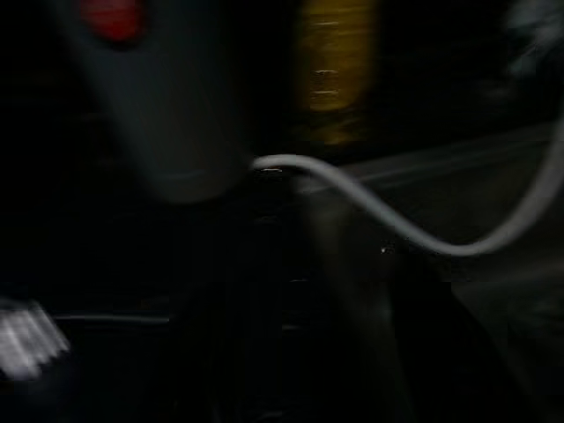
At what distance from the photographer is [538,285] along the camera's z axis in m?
0.442

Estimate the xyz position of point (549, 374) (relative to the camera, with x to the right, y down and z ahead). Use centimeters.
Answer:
(28.2, 17.8, 37.8)

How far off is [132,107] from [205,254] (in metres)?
0.118

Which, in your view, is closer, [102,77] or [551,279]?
[102,77]

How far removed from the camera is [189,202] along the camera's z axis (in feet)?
1.022

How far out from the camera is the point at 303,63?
0.334m

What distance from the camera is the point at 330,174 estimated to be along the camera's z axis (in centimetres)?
33.9

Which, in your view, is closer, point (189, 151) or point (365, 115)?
point (189, 151)

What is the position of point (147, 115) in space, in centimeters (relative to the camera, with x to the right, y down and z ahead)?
(-9.9, -6.7, 25.5)

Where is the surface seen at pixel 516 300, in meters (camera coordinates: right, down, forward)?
(0.286, 0.116, 0.437)

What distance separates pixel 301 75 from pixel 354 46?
5.5cm

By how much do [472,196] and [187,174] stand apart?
29.5 centimetres

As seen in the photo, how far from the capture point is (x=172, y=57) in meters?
0.232

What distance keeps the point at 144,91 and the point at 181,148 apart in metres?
0.050

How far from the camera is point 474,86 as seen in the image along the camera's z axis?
1.338 ft

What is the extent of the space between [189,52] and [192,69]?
11mm

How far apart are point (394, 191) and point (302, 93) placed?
135 millimetres

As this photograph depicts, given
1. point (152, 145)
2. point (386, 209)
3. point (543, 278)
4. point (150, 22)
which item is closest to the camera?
point (150, 22)

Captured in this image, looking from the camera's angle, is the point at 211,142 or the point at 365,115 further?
the point at 365,115

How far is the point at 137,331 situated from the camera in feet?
0.731

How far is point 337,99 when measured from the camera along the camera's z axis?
0.354m

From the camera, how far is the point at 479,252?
37.9 cm

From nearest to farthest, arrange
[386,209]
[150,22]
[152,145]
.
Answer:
1. [150,22]
2. [152,145]
3. [386,209]
